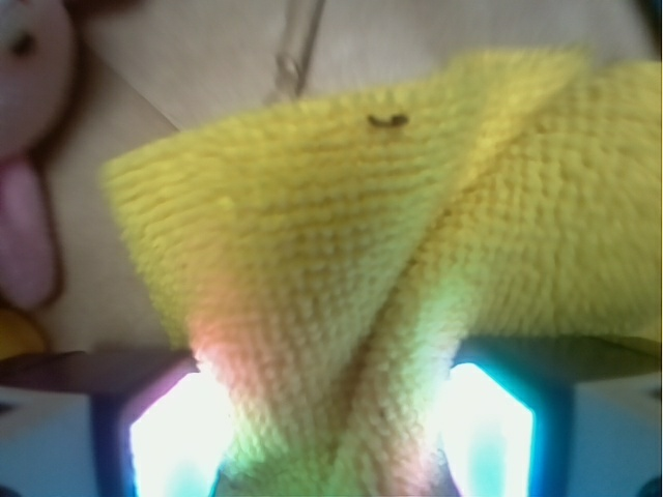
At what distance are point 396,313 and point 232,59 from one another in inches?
2.33

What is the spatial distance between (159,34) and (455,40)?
2.24 inches

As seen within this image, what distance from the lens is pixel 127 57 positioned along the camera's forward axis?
0.208 feet

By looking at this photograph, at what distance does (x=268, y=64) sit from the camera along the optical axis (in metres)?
0.06

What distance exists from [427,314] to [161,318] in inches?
2.20

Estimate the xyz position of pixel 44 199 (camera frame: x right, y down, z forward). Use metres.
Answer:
(-0.054, -0.011, 0.064)

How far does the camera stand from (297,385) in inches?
2.79

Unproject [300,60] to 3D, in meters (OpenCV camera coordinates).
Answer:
(-0.003, -0.036, 0.063)

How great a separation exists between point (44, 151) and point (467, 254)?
0.09 meters

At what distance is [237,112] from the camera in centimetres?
6.5

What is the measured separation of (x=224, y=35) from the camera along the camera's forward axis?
0.206 feet

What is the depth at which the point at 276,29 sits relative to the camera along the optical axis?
0.06 m

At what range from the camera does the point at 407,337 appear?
70 mm

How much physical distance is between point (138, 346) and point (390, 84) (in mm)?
75

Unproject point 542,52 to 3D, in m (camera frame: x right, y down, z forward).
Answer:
(0.044, -0.039, 0.061)

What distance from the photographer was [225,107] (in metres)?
0.07

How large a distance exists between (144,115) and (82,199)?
0.02 metres

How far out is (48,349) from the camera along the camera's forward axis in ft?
0.23
